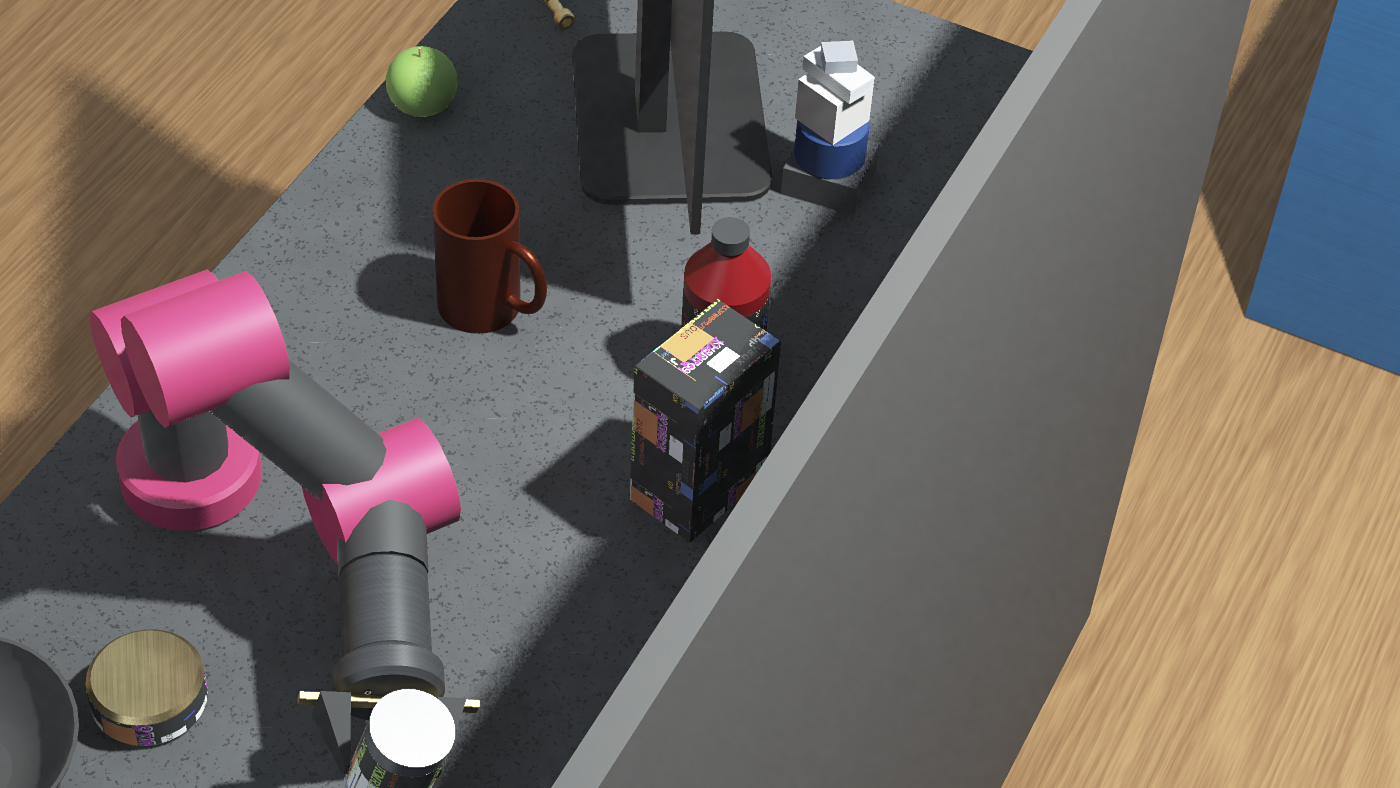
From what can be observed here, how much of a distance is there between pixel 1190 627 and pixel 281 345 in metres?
1.48

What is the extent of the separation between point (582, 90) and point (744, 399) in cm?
50.3

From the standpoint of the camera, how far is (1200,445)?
3.15 metres

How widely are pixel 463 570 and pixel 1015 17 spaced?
6.274 feet

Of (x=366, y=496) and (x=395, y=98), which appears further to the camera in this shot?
(x=395, y=98)

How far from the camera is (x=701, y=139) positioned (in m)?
2.02

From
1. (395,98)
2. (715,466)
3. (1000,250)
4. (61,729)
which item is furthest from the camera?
(395,98)

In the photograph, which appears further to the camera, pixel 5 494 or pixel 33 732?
pixel 5 494

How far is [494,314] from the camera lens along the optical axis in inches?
84.32

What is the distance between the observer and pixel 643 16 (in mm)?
2208

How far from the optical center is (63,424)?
10.150 ft

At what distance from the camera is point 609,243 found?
87.83 inches

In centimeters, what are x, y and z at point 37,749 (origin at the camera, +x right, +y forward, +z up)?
(-47.8, 185.5, -25.7)

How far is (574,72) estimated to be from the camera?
7.748ft

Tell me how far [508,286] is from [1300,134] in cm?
128.7

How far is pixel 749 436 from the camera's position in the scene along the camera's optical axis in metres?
2.00

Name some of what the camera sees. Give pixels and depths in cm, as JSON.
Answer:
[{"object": "box", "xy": [702, 419], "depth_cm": 191.2}, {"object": "mug", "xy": [481, 257], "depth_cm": 208.7}]

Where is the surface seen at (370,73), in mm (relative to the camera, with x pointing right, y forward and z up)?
(-452, 3529, 440)
